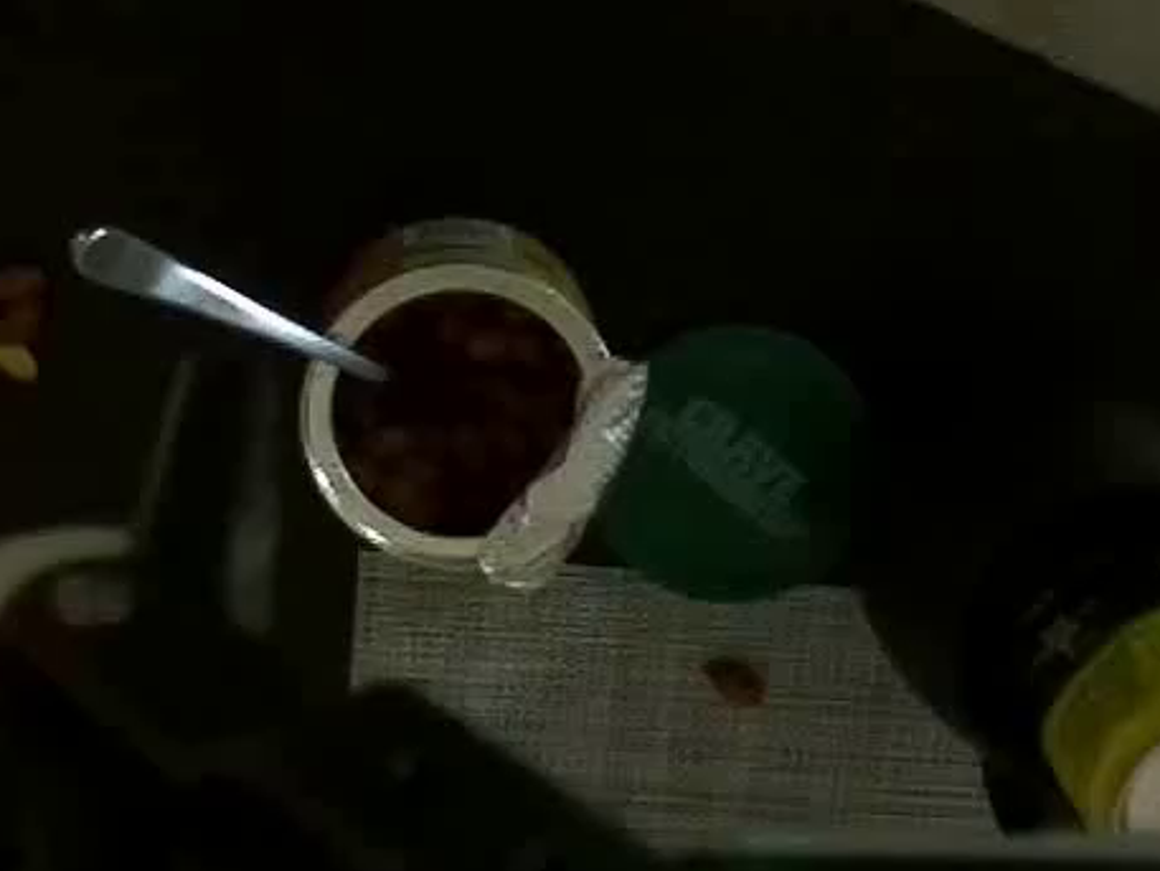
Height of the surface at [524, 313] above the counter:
1.6 inches
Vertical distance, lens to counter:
21.2 inches
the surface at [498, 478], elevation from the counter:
1.7 inches
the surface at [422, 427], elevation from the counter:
1.4 inches
